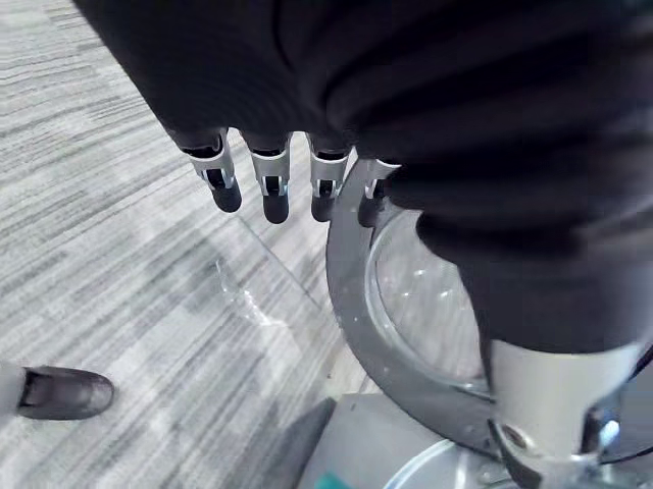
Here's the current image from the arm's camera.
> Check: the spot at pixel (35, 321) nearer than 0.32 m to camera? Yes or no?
no
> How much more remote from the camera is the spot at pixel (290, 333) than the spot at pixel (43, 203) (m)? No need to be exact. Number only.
0.21
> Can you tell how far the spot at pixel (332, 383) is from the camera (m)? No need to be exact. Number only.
0.71
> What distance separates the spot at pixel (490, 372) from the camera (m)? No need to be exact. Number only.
0.16
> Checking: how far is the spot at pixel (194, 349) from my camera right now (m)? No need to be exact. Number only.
0.55
